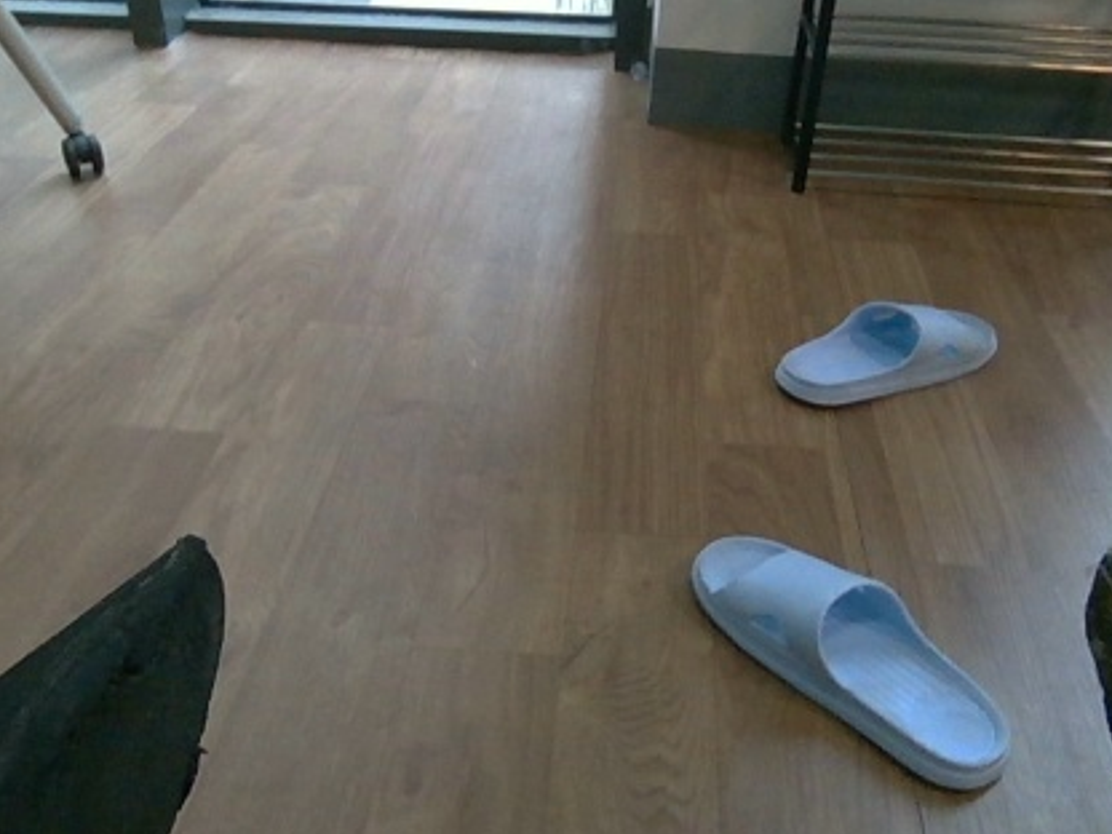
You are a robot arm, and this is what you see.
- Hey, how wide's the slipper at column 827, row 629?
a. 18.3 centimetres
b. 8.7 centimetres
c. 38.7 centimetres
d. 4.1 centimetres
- b
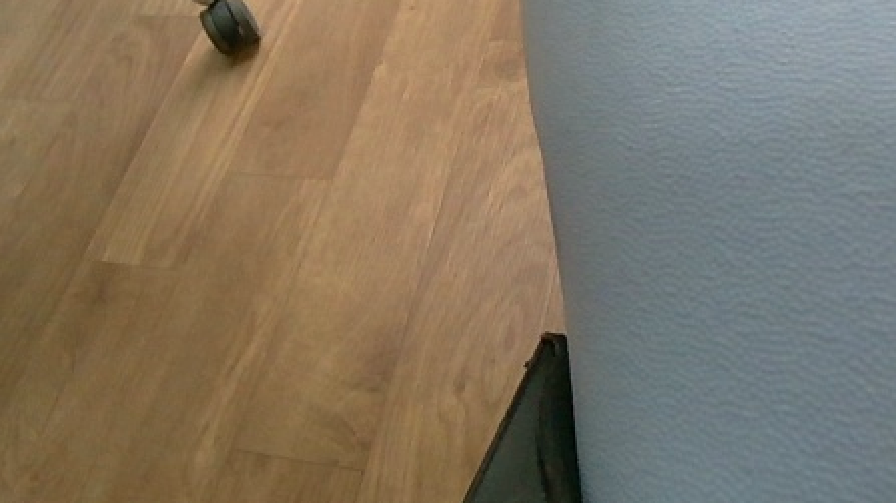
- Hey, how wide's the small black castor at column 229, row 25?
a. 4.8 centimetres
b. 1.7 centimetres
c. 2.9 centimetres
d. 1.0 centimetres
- a
